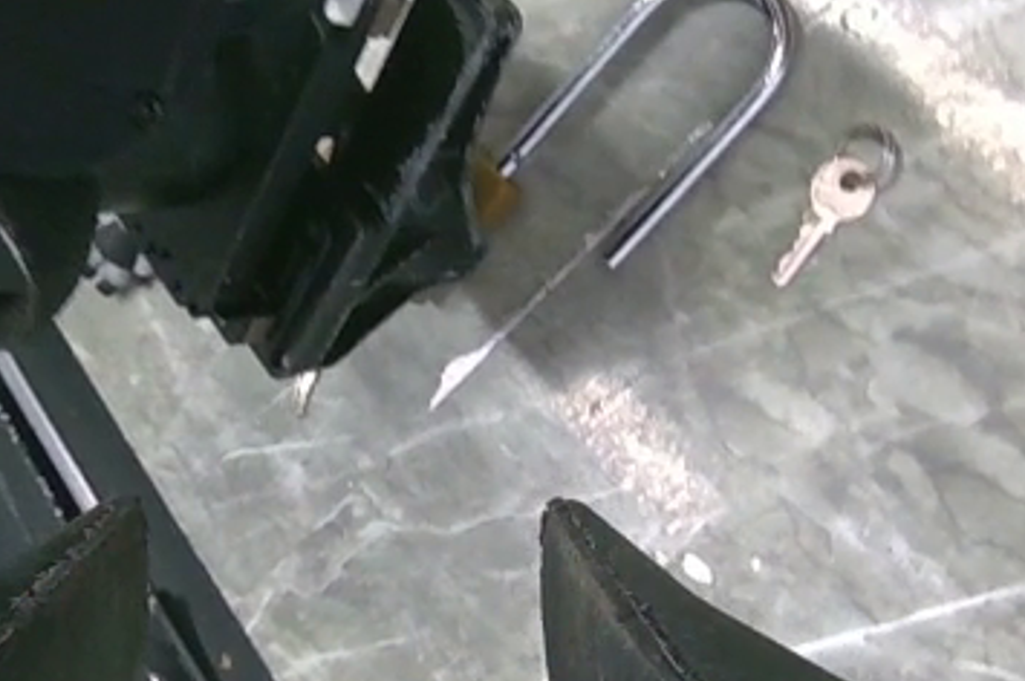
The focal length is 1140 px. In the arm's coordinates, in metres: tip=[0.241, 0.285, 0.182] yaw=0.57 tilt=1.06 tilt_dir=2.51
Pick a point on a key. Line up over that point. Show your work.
Key: pixel (844, 186)
Where the gripper would land: (728, 495)
Offset right in the image: about 0.031 m
Offset up in the image: about 0.076 m
Image right, in the arm's axes = (cos(yaw), sin(yaw)) = (cos(0.57), sin(0.57)) = (0.842, 0.540)
Image up, in the arm's axes = (-sin(yaw), cos(yaw)) = (-0.540, 0.842)
Move = offset right * image right + offset up * image up = 0.031 * (0.842, 0.540) + 0.076 * (-0.540, 0.842) = (-0.015, 0.081) m
New position = tip + move = (0.241, 0.285) + (-0.015, 0.081) = (0.226, 0.366) m
Length of the move = sqrt((-0.015)^2 + 0.081^2) = 0.082 m
Lined up before the move (within 0.02 m)? 0.082 >= 0.02, so no
